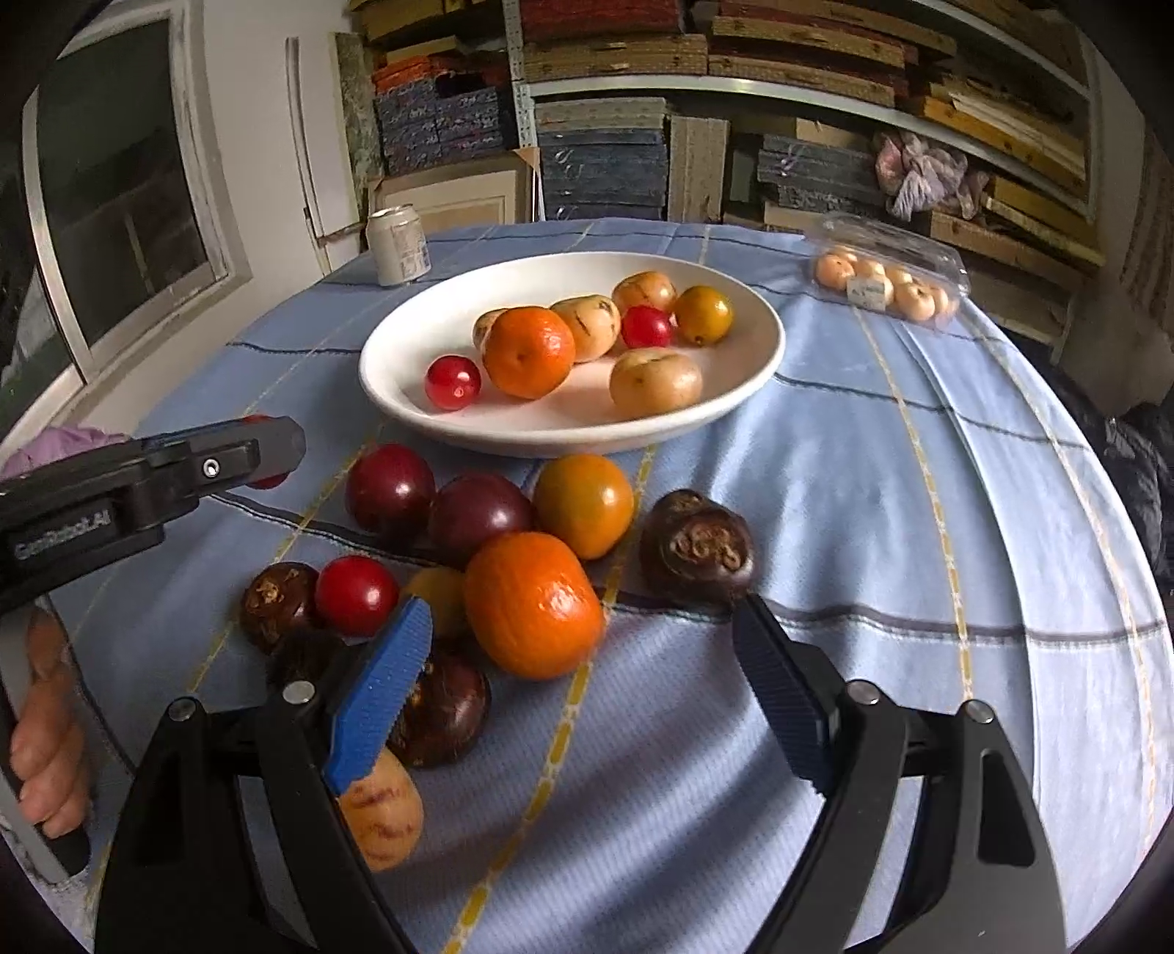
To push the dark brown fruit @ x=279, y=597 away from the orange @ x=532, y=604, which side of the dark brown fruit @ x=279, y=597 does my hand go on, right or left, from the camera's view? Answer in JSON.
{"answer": "right"}
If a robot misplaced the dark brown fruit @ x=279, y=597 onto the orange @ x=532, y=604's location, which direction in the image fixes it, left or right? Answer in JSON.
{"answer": "left"}
